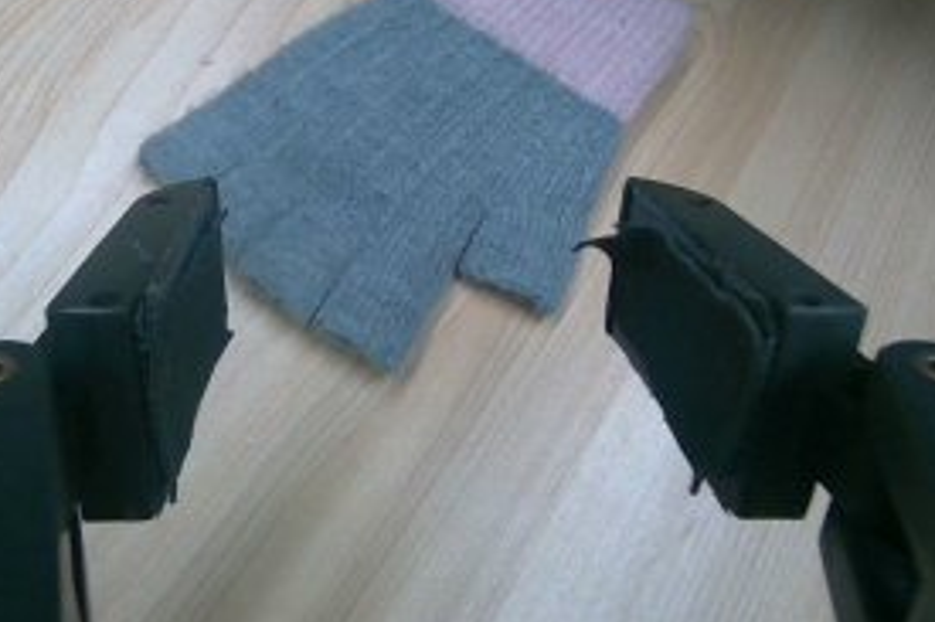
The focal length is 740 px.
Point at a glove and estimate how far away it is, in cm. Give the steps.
Position in the image: (402, 151)
Edges: (361, 4), (559, 297)
Size in pixels = √((559 - 361)² + (297 - 4)²) = 354 px
True size ≈ 10.6 cm
Distance from the camera = focal length × true size / size in pixels = 740 × 10.6 / 354 = 22.2 cm
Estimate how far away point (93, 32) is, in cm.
22.3
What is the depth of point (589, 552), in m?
0.173
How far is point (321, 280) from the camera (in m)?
0.186
